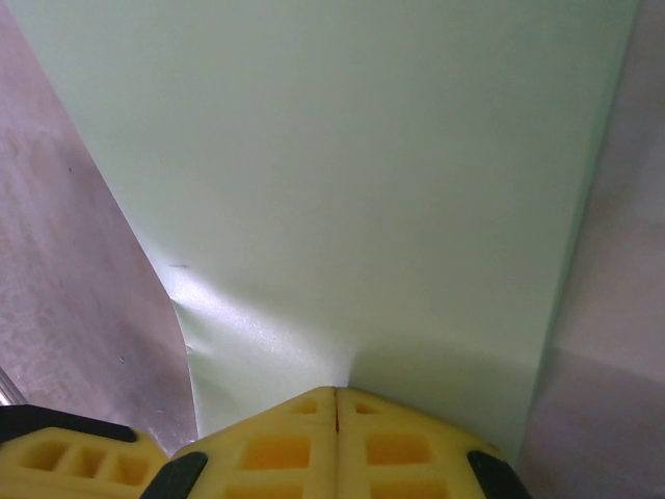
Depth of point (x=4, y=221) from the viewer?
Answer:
Maybe 24.4 cm.
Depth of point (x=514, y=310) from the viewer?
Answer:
Maybe 6.1 cm.
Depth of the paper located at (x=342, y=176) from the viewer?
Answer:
Maybe 7.4 cm.
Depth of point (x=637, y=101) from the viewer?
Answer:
Maybe 4.5 cm.
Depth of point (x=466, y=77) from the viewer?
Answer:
Maybe 5.6 cm.
